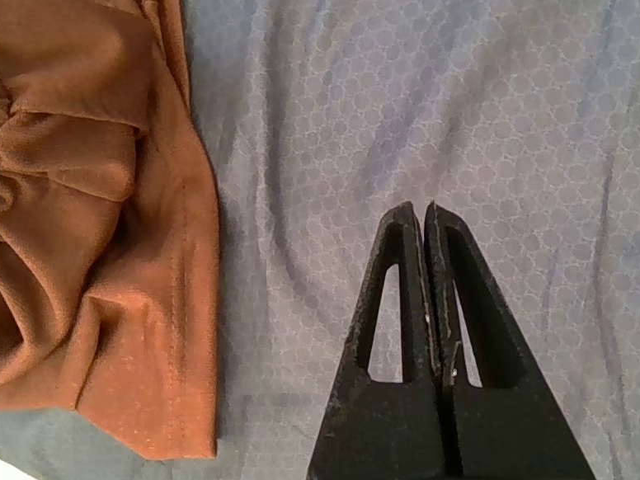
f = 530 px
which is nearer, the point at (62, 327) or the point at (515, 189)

point at (515, 189)

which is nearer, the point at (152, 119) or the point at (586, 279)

point at (586, 279)

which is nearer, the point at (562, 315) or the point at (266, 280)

point at (562, 315)

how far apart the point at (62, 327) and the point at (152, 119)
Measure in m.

0.107

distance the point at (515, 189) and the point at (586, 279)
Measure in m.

0.042

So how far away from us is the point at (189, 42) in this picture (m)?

0.262

